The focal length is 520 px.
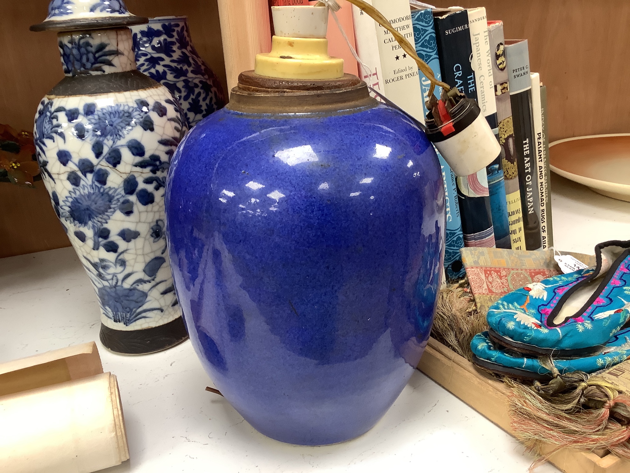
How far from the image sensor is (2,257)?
1083 mm

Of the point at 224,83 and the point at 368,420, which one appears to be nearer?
the point at 368,420

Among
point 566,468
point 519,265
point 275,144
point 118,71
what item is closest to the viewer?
point 275,144

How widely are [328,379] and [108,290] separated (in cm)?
38

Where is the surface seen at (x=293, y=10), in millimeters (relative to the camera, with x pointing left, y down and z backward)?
(20, -210, -479)

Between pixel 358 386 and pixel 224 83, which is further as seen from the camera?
pixel 224 83

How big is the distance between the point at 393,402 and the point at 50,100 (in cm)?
56

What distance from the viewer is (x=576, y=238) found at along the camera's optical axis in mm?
1029

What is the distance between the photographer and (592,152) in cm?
131

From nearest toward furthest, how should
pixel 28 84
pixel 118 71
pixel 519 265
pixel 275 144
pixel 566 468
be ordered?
pixel 275 144, pixel 566 468, pixel 118 71, pixel 519 265, pixel 28 84

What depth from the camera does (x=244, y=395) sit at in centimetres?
53

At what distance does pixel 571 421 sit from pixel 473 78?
0.51m

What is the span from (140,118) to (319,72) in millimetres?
266

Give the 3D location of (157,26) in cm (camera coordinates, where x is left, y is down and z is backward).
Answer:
(24, -33, -80)

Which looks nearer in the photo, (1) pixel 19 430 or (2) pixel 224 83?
(1) pixel 19 430

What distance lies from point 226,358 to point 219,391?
11 cm

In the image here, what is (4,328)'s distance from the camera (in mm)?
839

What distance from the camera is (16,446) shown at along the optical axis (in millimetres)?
504

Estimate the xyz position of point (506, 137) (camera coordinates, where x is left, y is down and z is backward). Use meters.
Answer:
(-0.32, -0.17, -0.87)

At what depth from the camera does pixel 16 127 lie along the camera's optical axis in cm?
100

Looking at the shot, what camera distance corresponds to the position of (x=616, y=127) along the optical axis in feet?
4.73

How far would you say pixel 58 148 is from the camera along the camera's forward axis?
63 cm

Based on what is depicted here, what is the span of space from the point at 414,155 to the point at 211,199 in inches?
7.4
